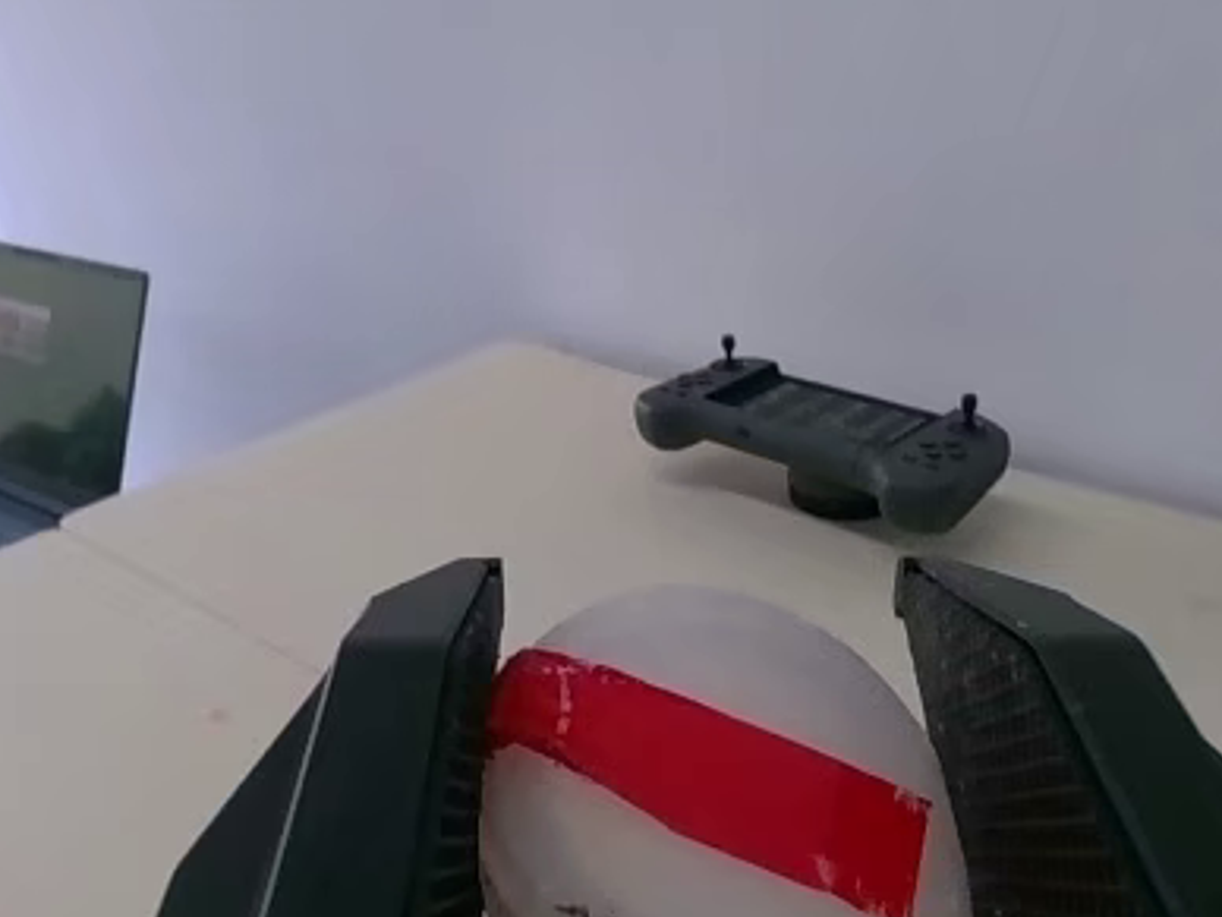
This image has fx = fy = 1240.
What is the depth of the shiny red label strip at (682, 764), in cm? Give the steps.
Actual span ~ 3.0 cm
Opposite edges: (499, 687), (917, 863)
Apparent span = sqrt((917 - 499)**2 + (863 - 687)**2) = 454 px
Distance = focal length * actual span / apparent span = 1240 * 3.0 / 454 = 8.2 cm
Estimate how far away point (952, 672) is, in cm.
9.1
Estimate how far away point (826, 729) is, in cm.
8.4
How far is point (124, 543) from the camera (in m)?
0.722
